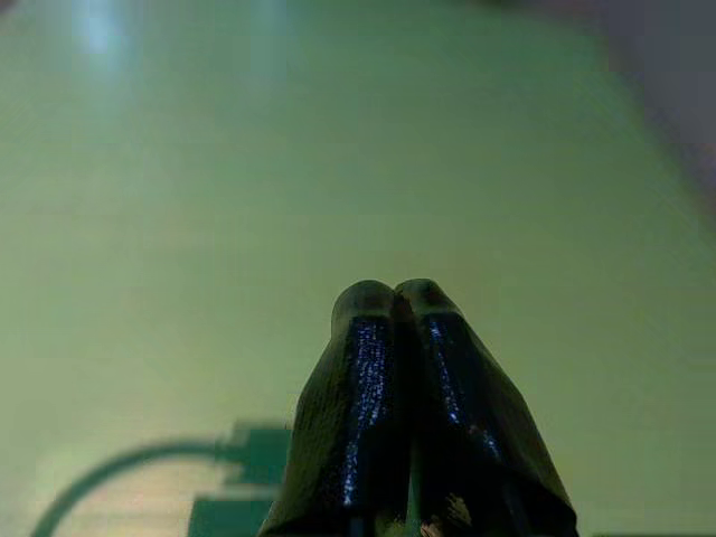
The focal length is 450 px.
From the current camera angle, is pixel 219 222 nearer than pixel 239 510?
No

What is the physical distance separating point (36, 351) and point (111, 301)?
0.03m

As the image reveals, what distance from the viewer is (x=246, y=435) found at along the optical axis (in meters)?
0.15

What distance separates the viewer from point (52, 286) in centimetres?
16.1

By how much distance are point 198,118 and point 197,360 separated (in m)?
0.13

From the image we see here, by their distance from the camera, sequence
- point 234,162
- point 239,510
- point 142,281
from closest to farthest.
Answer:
point 239,510
point 142,281
point 234,162

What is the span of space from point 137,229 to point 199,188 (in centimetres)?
3.4

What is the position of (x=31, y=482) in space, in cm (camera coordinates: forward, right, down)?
(12.8, -9.3, 6.2)

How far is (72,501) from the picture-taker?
0.13 meters

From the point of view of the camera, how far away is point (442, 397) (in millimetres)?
64

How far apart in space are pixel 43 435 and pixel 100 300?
0.156 ft

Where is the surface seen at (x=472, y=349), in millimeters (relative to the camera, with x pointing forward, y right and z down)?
(70, 18, 13)

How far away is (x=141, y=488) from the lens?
13.3 cm

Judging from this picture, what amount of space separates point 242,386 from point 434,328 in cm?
10.4

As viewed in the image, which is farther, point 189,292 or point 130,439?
point 189,292

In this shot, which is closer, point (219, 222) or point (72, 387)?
point (72, 387)

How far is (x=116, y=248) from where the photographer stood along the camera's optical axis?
176 mm

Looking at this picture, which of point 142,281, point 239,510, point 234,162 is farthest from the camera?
point 234,162

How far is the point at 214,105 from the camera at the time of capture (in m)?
0.24

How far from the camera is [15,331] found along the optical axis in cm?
15.0

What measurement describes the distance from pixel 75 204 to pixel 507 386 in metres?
0.19

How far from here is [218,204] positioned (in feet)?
0.66

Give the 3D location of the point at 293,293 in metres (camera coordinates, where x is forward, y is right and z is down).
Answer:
(0.181, -0.026, 0.011)
